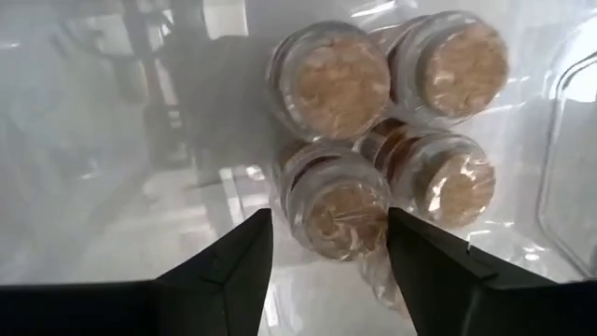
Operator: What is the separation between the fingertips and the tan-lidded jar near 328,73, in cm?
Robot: ~5.1 centimetres
